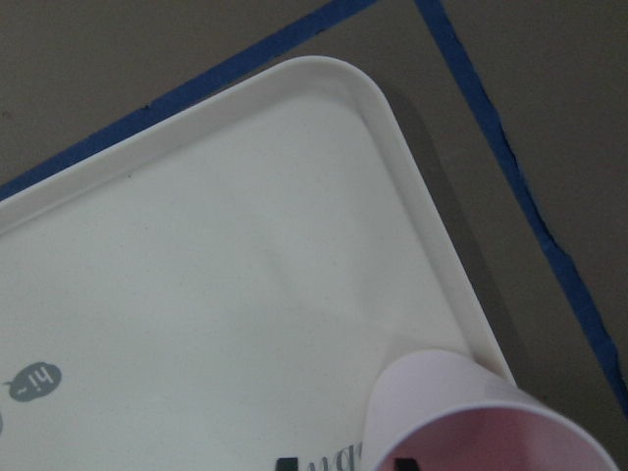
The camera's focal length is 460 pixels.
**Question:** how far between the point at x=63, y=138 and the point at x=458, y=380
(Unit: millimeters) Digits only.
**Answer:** 203

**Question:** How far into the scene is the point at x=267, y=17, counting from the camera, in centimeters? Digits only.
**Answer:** 20.3

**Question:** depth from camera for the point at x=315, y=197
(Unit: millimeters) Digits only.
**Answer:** 205

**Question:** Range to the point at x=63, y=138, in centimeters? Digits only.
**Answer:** 21.1

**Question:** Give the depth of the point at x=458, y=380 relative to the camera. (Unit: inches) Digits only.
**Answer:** 7.1

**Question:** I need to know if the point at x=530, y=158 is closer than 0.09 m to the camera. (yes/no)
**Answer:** No

